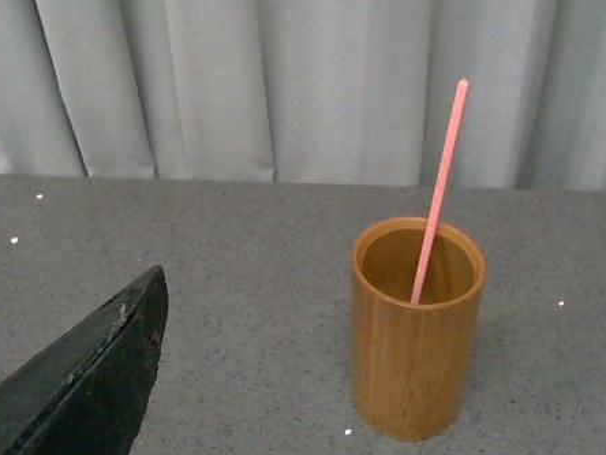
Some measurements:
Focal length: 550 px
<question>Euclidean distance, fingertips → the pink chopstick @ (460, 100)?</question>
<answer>Roughly 265 mm.</answer>
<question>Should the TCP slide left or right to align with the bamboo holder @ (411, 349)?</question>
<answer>Right.</answer>
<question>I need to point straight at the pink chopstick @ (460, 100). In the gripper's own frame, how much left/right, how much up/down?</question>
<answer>72 mm right / 73 mm down.</answer>
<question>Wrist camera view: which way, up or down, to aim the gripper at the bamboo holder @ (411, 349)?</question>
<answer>Down.</answer>
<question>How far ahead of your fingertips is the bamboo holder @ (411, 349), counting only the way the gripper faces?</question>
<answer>Roughly 143 mm.</answer>
